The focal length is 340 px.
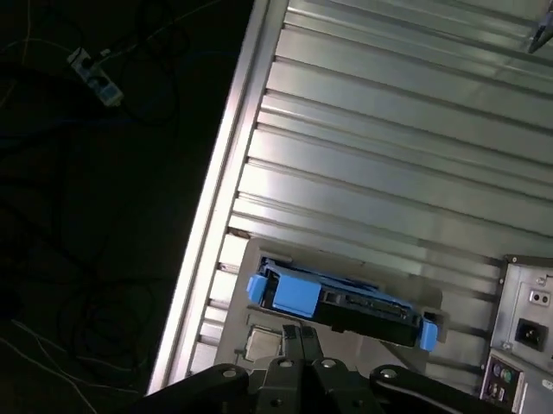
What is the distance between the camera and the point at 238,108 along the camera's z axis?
0.375m

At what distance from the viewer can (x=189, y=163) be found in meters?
1.201

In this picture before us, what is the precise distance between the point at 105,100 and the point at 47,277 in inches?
25.46

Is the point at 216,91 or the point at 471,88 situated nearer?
the point at 471,88

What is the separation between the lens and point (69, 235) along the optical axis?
117.4cm

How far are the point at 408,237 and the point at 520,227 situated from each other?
128 mm

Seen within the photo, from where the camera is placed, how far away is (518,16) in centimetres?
39.2

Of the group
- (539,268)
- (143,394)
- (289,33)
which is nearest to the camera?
(539,268)

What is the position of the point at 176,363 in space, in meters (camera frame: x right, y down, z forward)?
(-0.106, 0.162, 0.361)

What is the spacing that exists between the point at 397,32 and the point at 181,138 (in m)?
0.948

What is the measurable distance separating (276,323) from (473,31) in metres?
0.396

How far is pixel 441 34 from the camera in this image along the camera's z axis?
1.273ft

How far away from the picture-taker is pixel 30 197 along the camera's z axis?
116.7 cm

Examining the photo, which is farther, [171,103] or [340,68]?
[171,103]

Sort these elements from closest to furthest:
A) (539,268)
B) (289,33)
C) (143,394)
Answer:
(539,268)
(289,33)
(143,394)

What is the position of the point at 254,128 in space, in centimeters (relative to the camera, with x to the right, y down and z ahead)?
(-2.5, -9.2, 37.8)

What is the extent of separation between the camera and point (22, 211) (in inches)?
45.86

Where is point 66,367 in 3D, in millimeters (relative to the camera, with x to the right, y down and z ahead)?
(-727, 543, 1171)

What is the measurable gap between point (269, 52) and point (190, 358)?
0.345 meters

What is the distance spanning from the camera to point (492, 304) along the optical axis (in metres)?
0.370

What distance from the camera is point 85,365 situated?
46.14 inches

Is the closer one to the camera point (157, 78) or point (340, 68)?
point (340, 68)

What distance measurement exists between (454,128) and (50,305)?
4.361 ft
